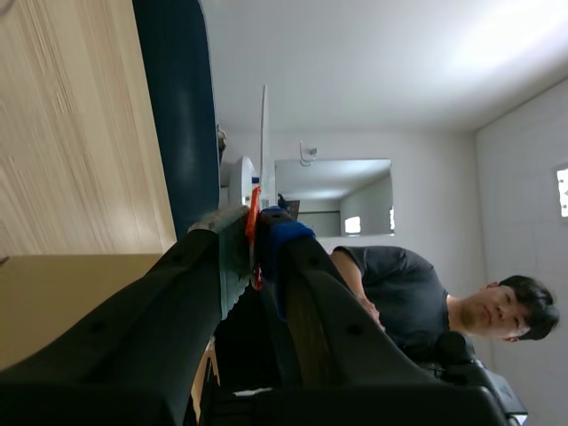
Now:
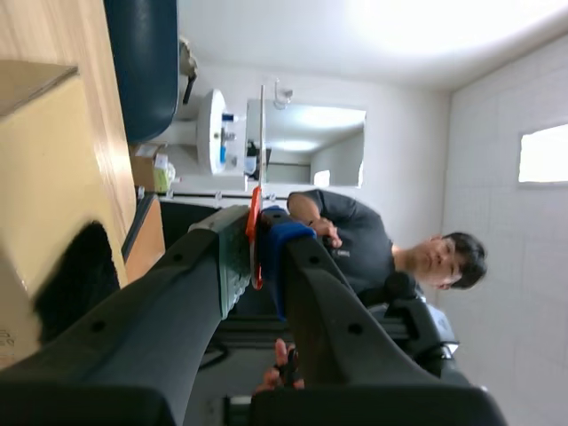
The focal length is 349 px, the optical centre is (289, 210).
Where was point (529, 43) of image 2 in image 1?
[547, 81]
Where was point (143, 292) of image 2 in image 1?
on the gripper
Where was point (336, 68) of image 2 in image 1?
[357, 123]
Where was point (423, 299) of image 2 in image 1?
[480, 363]
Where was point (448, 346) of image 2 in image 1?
[516, 417]
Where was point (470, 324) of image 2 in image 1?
[535, 374]
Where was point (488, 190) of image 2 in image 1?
[529, 227]
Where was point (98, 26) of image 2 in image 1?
[155, 156]
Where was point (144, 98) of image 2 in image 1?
[192, 204]
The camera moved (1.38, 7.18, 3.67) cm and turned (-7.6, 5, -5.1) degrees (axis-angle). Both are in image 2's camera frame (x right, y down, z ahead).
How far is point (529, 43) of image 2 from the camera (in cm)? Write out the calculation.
Same point in image 1: (547, 81)
Lens distortion: small
With the camera's turn undone = (547, 81) rotated by (7.6, -5, 5.1) degrees = (527, 58)
Disparity in y = 58 - 43 = 15 px
Pixels from centre = 58 - 210 = -152 px
Depth = (focal length * move down - pixels from centre * move ahead) / disparity = (349 * 7.18 - (-152) * 3.67) / 15 = (2505.82 - (-557.84)) / 15 = 3063.66 / 15 = 204.2 cm
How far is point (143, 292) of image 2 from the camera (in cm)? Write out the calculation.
Same point in image 1: it moves with the camera, so can't triangulate
Depth ~ 7.2 cm
